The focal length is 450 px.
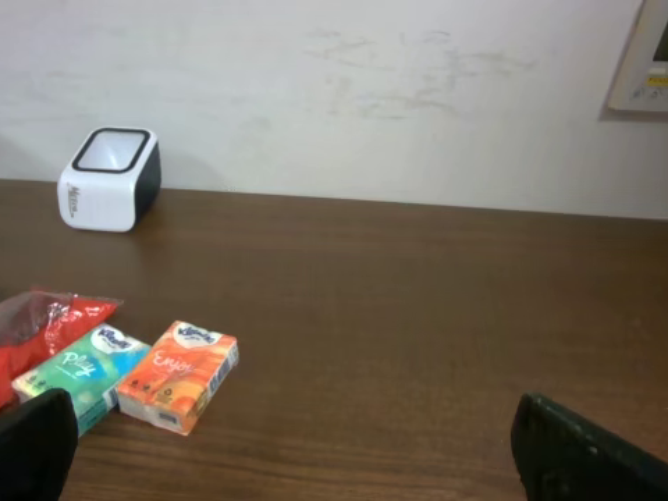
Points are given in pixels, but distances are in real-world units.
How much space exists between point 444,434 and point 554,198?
453 millimetres

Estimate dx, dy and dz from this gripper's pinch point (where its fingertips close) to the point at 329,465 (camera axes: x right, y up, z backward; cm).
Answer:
(0.6, -9.5, -17.8)

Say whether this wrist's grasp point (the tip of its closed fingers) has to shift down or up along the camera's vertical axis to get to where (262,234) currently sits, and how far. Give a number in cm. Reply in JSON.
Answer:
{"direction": "up", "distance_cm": 5.3}

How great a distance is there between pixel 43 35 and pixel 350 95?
1.275 ft

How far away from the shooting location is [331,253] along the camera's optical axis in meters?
0.496

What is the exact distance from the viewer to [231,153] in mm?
604

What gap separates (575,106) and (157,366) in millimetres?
569

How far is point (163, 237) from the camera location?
0.500 m

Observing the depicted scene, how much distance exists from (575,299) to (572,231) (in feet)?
0.559

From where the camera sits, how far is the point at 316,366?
0.344 meters

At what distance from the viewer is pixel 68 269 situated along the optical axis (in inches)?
16.82

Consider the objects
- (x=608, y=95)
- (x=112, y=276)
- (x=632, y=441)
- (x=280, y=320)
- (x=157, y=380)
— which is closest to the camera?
(x=157, y=380)

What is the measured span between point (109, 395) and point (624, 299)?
0.471 metres

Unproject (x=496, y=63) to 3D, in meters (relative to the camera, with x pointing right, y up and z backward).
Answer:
(0.193, 0.224, -0.557)

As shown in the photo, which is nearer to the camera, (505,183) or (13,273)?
(13,273)

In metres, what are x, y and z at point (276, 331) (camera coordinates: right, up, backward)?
(-0.049, -0.068, -0.374)

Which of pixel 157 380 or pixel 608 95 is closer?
pixel 157 380

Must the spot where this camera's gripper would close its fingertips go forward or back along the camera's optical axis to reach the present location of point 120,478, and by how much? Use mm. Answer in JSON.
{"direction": "forward", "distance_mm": 154}

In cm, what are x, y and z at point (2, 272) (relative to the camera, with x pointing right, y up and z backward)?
(-32.6, -2.1, -41.2)

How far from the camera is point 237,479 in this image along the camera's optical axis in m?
0.257

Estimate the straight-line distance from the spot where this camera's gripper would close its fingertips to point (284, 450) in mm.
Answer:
204

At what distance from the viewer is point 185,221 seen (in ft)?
1.756

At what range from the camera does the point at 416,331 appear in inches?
15.45

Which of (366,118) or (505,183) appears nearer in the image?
(366,118)

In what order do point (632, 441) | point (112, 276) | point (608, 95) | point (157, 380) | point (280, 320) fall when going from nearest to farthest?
point (157, 380)
point (632, 441)
point (280, 320)
point (112, 276)
point (608, 95)

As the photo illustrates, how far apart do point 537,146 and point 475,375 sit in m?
0.376

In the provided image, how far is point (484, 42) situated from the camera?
0.545m
